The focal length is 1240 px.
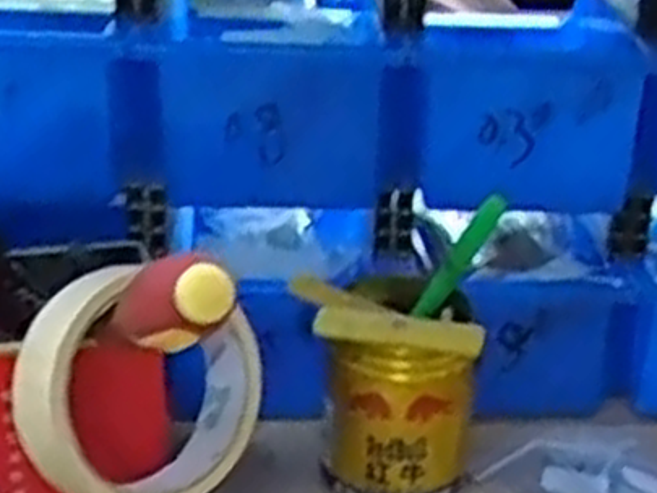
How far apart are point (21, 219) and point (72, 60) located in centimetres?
9.0

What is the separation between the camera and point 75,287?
454 mm

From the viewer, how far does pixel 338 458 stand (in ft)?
1.748

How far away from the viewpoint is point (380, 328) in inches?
19.41

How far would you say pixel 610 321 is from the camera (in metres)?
0.571

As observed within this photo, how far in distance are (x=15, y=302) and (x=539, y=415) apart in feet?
0.823

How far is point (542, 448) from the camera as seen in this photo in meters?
0.576

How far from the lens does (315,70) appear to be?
0.511 metres

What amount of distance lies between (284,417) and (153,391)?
0.377 feet

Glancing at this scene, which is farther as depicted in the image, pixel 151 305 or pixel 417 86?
pixel 417 86

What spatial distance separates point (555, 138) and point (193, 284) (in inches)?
8.55

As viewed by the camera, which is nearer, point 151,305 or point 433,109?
point 151,305

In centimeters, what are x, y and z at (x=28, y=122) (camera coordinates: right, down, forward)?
(-12.6, -5.2, 53.9)

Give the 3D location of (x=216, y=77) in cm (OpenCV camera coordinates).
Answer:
(-4.6, -7.0, 51.8)

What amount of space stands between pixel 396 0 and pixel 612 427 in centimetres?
23.0

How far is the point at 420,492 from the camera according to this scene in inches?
20.78

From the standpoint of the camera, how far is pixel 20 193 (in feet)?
1.849

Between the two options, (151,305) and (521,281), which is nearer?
(151,305)

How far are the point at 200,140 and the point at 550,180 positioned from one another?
0.508ft

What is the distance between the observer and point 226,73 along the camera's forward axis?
0.517 meters

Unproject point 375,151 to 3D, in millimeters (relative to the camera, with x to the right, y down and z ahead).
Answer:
(21, -42, 551)
